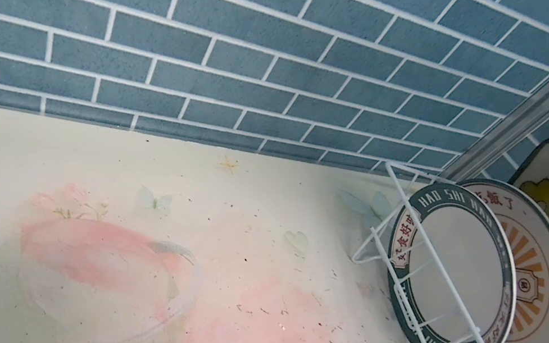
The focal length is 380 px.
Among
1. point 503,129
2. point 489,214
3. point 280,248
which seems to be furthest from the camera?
point 503,129

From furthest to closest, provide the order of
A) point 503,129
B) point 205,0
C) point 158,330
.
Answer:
point 503,129 → point 205,0 → point 158,330

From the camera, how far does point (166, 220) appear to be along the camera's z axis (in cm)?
41.7

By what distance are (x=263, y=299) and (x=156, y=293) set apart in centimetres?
12.4

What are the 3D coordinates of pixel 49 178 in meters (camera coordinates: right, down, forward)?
(-0.243, 0.004, 0.365)

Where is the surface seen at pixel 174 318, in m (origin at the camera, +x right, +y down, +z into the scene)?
(-0.094, 0.132, 0.340)

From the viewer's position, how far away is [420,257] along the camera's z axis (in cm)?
49.6

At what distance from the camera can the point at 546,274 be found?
0.41m

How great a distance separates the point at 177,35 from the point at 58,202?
23.4 cm

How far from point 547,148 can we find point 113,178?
443mm

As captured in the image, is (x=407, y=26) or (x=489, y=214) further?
(x=407, y=26)

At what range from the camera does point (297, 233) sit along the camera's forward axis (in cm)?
52.6

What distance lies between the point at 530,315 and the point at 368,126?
35.3 cm

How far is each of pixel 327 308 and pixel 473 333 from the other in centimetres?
13.7

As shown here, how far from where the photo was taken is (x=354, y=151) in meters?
0.74

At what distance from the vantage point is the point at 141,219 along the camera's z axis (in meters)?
0.40

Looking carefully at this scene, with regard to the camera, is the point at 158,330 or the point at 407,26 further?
the point at 407,26

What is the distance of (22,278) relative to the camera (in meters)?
0.28

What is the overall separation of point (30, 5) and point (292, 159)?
41.8 cm

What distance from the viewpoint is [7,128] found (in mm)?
375

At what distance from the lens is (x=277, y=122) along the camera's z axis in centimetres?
62.2

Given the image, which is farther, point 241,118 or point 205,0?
point 241,118

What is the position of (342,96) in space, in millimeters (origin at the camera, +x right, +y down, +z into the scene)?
(88, -97, 635)
